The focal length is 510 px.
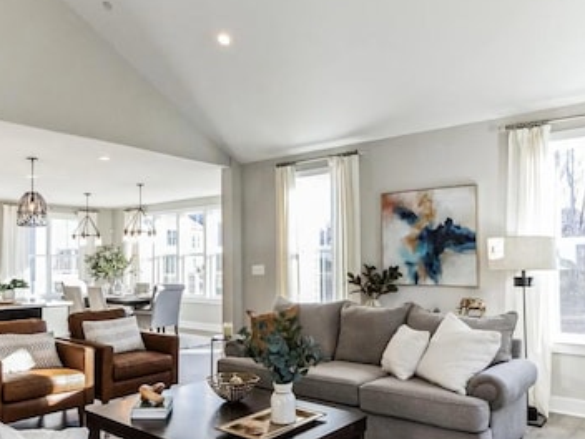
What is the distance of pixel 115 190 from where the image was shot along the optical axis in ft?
27.8

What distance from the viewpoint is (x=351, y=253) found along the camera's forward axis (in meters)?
5.82

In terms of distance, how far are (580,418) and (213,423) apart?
3.36 meters

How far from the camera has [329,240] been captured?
6.22 m

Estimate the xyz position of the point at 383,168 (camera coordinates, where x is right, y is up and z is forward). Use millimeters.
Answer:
(981, 545, 5779)

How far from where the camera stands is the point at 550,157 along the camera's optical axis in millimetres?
4736

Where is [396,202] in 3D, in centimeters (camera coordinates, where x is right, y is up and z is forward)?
(109, 17, 559)

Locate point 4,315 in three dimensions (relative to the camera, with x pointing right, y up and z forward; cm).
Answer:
(-323, -107, 542)

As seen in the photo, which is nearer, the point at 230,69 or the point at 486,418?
the point at 486,418

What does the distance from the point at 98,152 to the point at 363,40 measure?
3007mm

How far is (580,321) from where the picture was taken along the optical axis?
4.62m

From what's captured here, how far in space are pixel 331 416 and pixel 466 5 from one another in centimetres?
306

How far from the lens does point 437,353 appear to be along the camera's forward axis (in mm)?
3546

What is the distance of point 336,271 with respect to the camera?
5.88 metres

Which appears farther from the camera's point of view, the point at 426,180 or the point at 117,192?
the point at 117,192

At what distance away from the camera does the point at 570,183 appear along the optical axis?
4.77 meters

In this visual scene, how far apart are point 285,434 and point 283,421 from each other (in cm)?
11

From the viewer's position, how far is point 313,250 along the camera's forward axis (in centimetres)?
634

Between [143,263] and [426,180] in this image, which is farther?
[143,263]

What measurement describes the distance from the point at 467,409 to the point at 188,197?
7.33 meters

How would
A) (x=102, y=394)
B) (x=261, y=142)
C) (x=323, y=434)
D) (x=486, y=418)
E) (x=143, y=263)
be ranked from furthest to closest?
1. (x=143, y=263)
2. (x=261, y=142)
3. (x=102, y=394)
4. (x=486, y=418)
5. (x=323, y=434)

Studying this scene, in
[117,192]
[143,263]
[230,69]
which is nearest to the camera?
[230,69]

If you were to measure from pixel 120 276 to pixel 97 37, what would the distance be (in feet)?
19.0
